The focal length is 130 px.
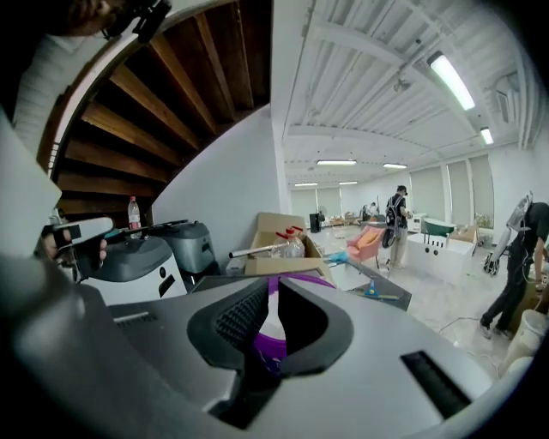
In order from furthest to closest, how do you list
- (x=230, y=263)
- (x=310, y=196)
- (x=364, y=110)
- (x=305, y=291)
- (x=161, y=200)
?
1. (x=310, y=196)
2. (x=364, y=110)
3. (x=161, y=200)
4. (x=230, y=263)
5. (x=305, y=291)

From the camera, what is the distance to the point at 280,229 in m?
1.401

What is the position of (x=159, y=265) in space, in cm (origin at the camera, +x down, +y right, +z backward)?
(22.8, -52.5, -45.9)

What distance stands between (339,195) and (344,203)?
431 mm

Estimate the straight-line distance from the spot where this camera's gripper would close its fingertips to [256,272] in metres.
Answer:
0.674

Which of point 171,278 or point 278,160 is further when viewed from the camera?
point 278,160

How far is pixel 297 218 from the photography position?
1.518m

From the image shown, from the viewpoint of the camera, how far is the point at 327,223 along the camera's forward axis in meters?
5.430

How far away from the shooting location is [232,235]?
1.480m

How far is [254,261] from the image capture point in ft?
2.585

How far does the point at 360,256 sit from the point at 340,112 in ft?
8.994

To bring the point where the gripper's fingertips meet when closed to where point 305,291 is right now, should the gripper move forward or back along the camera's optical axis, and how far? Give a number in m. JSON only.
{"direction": "back", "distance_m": 0.025}

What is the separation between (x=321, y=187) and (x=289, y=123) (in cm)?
389.2

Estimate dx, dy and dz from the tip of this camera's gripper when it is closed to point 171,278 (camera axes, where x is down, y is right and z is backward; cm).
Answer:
(26.9, -52.0, -42.0)

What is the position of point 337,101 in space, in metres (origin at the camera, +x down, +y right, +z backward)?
(-1.648, 0.908, -1.404)

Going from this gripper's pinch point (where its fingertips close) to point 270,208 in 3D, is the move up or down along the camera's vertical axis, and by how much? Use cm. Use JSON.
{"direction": "up", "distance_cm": 13.5}

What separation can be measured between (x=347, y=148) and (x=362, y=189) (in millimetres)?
2885

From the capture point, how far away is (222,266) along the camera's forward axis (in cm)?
148.1

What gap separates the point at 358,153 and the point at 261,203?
351.4 cm

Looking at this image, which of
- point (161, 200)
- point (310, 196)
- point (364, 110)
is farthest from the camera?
point (310, 196)

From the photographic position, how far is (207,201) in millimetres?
1411

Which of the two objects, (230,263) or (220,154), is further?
(220,154)

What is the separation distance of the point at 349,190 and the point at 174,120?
5895 mm

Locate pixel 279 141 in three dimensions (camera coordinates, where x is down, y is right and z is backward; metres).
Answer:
(-1.132, 0.070, -1.834)

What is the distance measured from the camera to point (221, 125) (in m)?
1.292

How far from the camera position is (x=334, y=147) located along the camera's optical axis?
114.03 inches

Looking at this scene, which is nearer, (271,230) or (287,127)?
(271,230)
